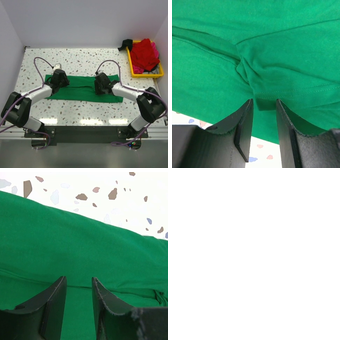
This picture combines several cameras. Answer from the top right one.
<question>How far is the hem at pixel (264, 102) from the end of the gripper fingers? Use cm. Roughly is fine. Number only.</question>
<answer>1</answer>
